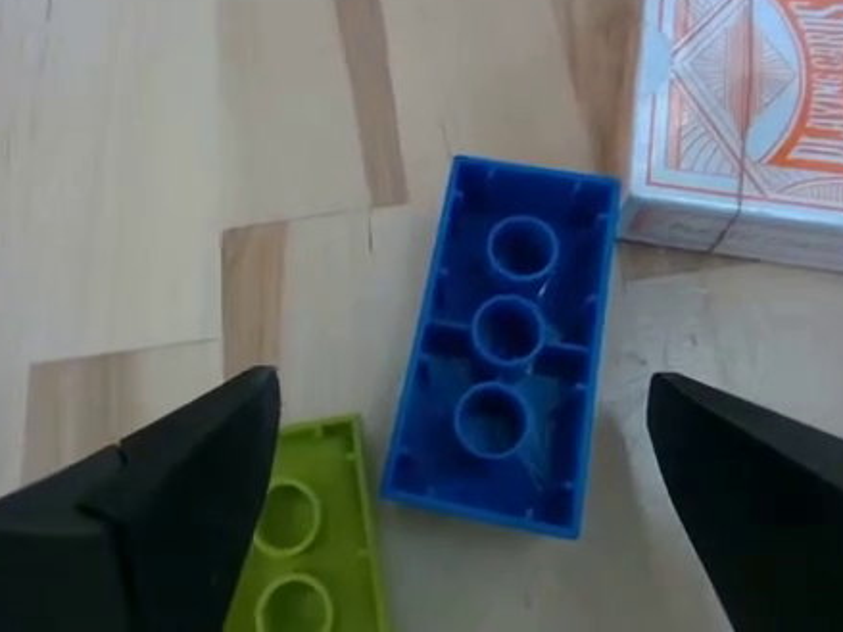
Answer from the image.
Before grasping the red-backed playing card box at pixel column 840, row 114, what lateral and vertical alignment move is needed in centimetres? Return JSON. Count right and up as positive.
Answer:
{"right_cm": 7.4, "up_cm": 4.5}
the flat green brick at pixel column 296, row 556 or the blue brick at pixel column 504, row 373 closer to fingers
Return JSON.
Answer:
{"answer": "blue brick"}
